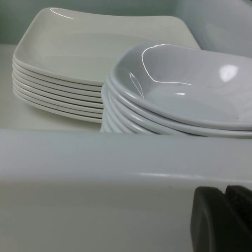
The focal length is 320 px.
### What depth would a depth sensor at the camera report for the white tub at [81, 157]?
13.0 cm or so.

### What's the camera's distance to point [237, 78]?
Roughly 27.3 cm from the viewpoint.

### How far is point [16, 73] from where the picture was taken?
About 35.0 cm.

